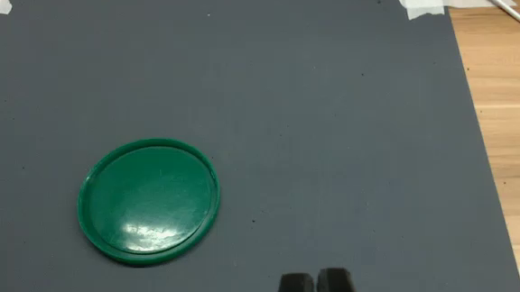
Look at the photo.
(1) Estimate the green lid located at (149, 200)'s real width, not how big it looks in the image. Measure in mm.
Solution: 86
(2) How much distance separates the camera from the green lid located at (149, 200), in mm?
Solution: 343
